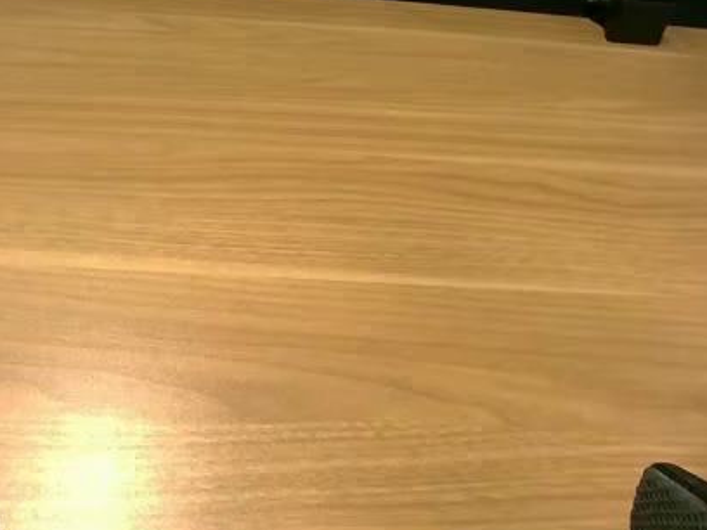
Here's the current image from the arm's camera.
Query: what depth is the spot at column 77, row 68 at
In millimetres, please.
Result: 430 mm
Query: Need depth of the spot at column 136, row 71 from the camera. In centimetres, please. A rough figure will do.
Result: 44 cm
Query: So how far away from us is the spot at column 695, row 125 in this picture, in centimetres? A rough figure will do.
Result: 48 cm
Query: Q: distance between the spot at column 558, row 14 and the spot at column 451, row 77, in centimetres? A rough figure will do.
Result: 19 cm
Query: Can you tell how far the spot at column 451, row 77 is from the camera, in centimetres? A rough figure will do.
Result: 49 cm
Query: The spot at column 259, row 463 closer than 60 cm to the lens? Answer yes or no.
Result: yes
